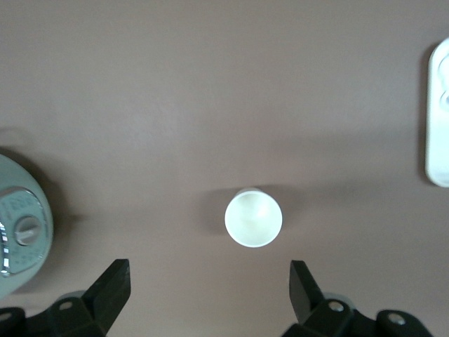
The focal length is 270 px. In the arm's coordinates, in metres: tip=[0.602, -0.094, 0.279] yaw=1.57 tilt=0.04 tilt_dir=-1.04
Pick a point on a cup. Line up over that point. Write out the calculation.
Cup: pixel (253, 215)
Going straight down, the gripper lands at: (226, 190)
Error right in the picture ~ 0.040 m
Error up in the picture ~ -0.029 m
Picture right, in the arm's axes = (cos(yaw), sin(yaw)) = (cos(1.57), sin(1.57)) = (0.001, 1.000)
Picture up, in the arm's axes = (-sin(yaw), cos(yaw)) = (-1.000, 0.001)
Move = error right * picture right + error up * picture up = 0.040 * (0.001, 1.000) + (-0.029) * (-1.000, 0.001) = (0.029, 0.040) m
Goal = tip + move = (0.602, -0.094) + (0.029, 0.040) = (0.631, -0.054) m
Length of the move = sqrt(0.029**2 + 0.040**2) = 0.049 m
Lined up already (within 0.02 m)? 0.049 >= 0.02, so no
